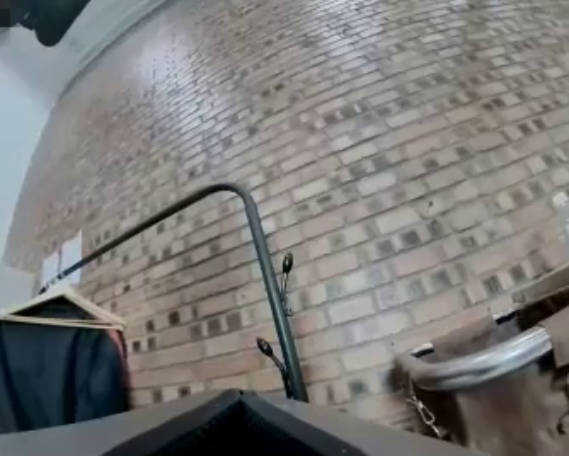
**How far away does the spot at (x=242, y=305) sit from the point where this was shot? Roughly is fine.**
710 millimetres

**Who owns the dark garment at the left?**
Can't tell from the photo

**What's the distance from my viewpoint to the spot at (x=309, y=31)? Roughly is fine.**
1205 millimetres

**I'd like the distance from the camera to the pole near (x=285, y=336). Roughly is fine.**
416 millimetres

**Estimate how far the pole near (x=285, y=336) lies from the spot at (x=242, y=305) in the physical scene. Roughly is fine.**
321 millimetres

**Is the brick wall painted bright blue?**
No

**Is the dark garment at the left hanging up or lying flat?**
Hanging up

